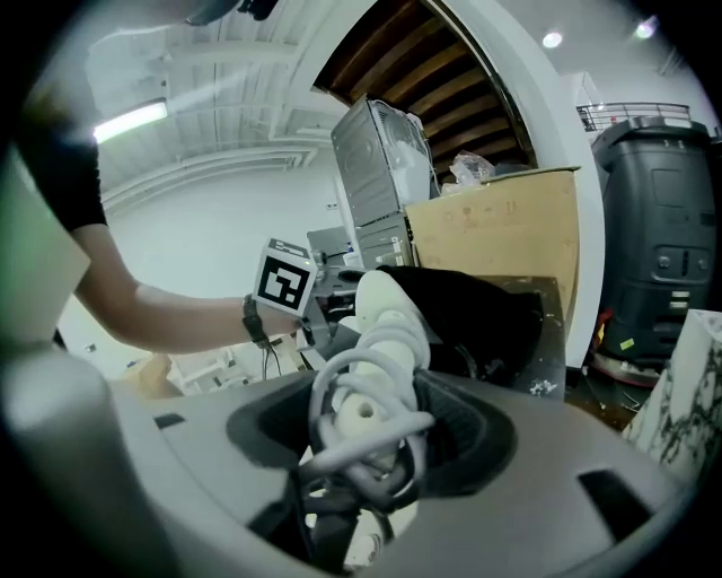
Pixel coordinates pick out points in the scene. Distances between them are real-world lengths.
The estimated distance from point x=284, y=357 to point x=377, y=164 is 2231 mm.
Point x=500, y=253 sits 411 mm from the camera.
The z-distance from the camera to point x=284, y=357 is 1947 mm.
Going straight from point x=500, y=253 to point x=493, y=157 covers 2190 mm.
